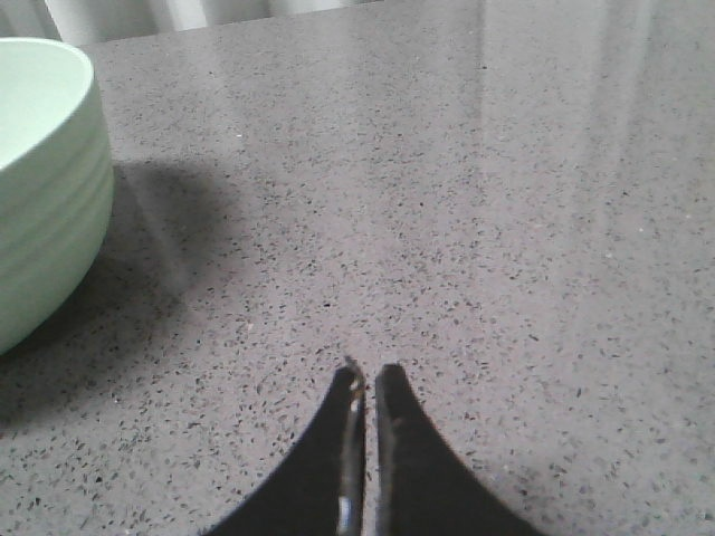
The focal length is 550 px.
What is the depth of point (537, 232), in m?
0.272
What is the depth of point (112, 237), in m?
0.309
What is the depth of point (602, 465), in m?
0.182
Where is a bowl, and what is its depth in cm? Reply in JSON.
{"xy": [44, 179], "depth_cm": 19.2}
